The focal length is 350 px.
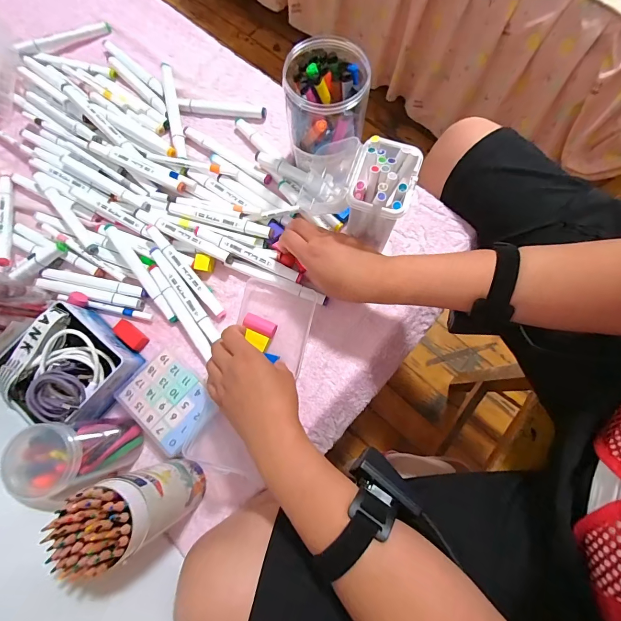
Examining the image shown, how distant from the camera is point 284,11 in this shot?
1090 mm

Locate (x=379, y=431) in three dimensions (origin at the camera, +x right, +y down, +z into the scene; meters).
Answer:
(0.170, 0.299, 0.859)

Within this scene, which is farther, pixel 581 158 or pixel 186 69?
pixel 581 158

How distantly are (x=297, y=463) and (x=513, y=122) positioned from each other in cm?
96.5

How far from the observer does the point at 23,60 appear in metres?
0.556

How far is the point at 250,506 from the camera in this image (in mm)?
379

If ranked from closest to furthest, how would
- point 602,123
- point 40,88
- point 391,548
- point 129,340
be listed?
point 391,548 → point 129,340 → point 40,88 → point 602,123

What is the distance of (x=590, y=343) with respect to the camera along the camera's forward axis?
0.406 metres

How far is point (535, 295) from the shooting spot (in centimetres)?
32.4

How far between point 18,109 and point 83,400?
485mm

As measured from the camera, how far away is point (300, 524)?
28.2 centimetres

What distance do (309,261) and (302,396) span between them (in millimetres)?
169

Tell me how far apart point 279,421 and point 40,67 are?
665 mm

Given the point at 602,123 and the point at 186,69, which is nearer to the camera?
the point at 186,69

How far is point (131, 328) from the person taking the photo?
458 millimetres

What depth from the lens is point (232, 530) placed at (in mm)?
337

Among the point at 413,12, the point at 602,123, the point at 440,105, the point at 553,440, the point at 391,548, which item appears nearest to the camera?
the point at 391,548

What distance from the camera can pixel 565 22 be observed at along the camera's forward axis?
66.3 cm

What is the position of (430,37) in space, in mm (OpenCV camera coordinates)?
(283, -643, 835)

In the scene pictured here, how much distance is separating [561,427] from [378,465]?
0.231 meters

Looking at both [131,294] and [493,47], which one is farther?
[493,47]

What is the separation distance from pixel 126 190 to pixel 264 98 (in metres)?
0.253

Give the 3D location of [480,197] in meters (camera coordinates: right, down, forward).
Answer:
(0.215, -0.142, 0.447)
